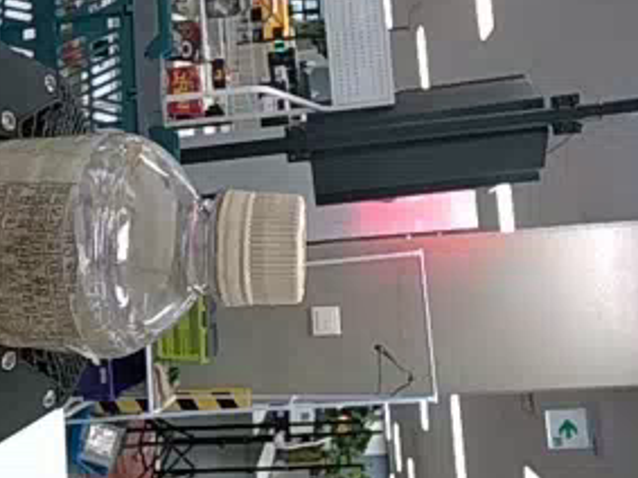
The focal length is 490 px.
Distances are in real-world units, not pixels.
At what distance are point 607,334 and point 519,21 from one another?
100.64 inches

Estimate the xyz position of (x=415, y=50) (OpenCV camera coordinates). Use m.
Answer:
(1.187, -2.352, 6.242)

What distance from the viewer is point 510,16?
12.718ft

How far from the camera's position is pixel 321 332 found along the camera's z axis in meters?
2.205

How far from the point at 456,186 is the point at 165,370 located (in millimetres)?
1349

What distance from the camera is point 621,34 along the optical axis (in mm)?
2601

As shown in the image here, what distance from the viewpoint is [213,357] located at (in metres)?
2.051

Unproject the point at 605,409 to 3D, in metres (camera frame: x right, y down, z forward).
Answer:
(1.585, 0.953, 2.898)

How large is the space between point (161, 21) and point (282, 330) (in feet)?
5.966

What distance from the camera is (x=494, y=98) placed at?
1548 millimetres

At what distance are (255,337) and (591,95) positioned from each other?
7.476 feet

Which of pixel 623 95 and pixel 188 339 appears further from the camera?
pixel 623 95

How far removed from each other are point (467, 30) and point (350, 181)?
397.3 centimetres

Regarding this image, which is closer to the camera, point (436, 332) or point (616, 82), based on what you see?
point (436, 332)

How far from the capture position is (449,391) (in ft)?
7.154

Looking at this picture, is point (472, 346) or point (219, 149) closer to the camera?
point (219, 149)

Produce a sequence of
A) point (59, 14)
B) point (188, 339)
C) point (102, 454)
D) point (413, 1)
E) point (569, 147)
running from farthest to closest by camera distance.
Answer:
point (413, 1) > point (569, 147) > point (102, 454) > point (188, 339) > point (59, 14)

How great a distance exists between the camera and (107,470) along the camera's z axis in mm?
2150

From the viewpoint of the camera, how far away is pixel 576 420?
10.012ft

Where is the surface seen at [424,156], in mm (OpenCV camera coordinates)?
(317, -251, 1536)

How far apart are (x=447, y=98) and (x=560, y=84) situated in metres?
2.050

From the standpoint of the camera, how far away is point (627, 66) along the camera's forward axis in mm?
2555

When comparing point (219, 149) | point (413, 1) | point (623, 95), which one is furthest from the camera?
point (413, 1)
